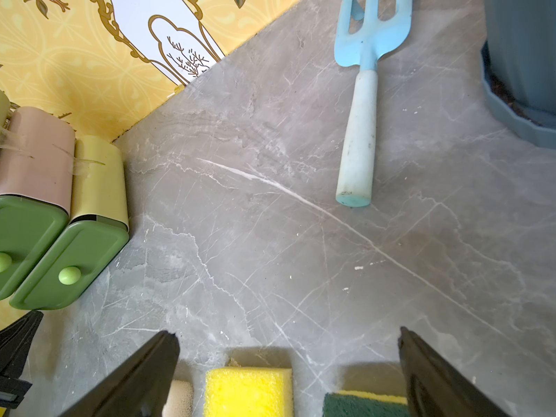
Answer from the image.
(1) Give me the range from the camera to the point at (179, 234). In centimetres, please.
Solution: That's 30.5 cm.
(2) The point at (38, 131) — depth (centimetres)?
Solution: It's about 34.2 cm away.
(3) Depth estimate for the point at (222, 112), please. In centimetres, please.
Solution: Maybe 34.1 cm.
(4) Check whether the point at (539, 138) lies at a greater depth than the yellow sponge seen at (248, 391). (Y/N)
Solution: N.
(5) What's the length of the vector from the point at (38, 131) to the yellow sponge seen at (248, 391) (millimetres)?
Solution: About 431 mm.
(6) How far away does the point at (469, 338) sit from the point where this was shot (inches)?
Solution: 5.1 in, roughly.
